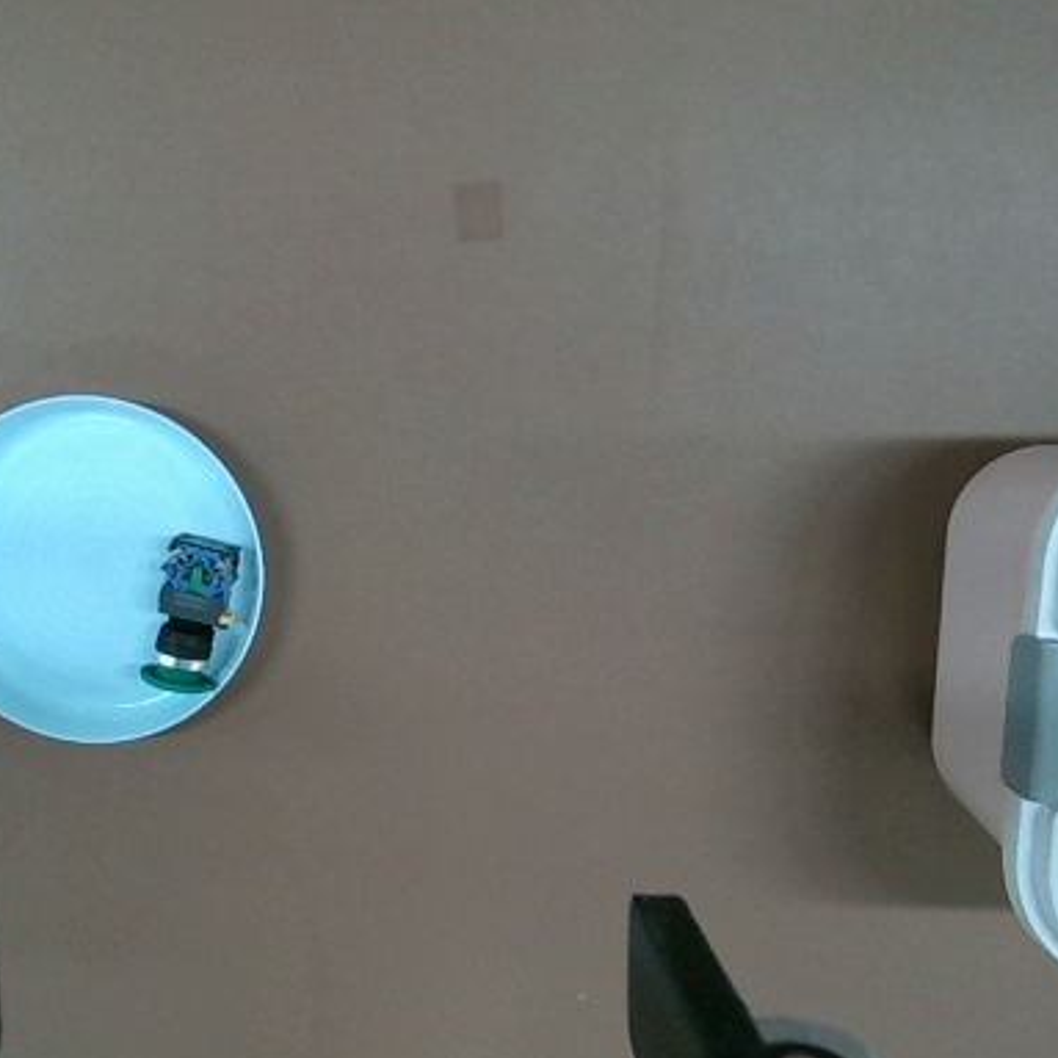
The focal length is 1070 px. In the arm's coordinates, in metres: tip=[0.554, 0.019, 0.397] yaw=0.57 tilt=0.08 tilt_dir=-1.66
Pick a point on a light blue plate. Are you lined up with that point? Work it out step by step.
Light blue plate: at (51, 517)
Where the gripper would land: (405, 516)
Error right in the image ≈ -0.188 m
Error up in the image ≈ 0.003 m
Image right, in the arm's axes = (cos(yaw), sin(yaw)) = (cos(0.57), sin(0.57)) = (0.842, 0.540)
Image up, in the arm's axes = (-sin(yaw), cos(yaw)) = (-0.540, 0.842)
Move = error right · image right + error up · image up = -0.188 · (0.842, 0.540) + 0.003 · (-0.540, 0.842) = (-0.160, -0.099) m
Target = tip + move = (0.554, 0.019) + (-0.160, -0.099) = (0.394, -0.080) m
Length of the move = √((-0.160)² + (-0.099)²) = 0.188 m
Lined up (within 0.02 m)? 0.188 ≥ 0.02, so no
